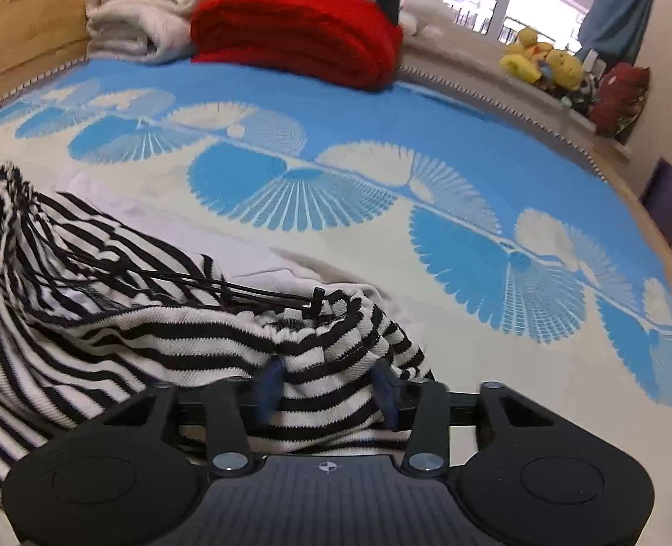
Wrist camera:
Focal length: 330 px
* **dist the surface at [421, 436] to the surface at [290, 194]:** 34.2cm
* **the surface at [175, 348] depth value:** 13.9cm
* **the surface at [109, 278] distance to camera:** 17.0cm
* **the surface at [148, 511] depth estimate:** 3.7cm
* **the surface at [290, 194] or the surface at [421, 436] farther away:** The surface at [290, 194]
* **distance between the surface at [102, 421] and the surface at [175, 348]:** 7.9cm
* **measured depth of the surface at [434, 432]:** 6.6cm
